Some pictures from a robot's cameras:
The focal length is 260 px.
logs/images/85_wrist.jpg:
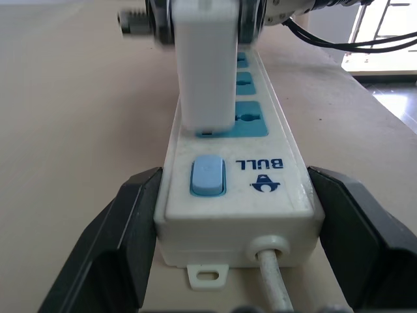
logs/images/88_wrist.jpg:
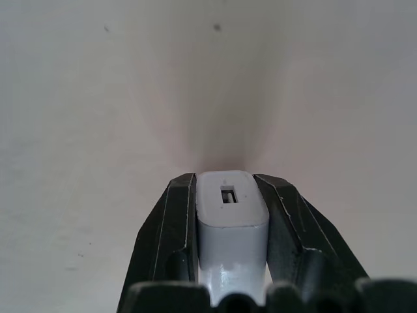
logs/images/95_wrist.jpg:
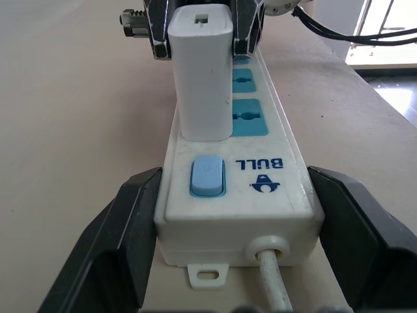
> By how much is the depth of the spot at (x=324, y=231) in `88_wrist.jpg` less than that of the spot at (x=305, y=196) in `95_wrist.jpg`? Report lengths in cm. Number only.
2.3
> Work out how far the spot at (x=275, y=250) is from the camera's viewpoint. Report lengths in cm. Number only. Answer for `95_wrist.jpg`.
9.4
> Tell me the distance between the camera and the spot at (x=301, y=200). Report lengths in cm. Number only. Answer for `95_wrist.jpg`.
8.7
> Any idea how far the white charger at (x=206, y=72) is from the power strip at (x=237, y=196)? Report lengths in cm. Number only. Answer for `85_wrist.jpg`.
4.6
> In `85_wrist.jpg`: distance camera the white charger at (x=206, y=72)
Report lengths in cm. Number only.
9.3
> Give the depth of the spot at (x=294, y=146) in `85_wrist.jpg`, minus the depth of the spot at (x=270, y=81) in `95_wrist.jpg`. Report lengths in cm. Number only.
-4.4
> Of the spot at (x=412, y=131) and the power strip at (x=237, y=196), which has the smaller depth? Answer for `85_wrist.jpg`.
power strip at (x=237, y=196)
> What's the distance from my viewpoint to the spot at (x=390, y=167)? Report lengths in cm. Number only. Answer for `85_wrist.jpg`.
14.9
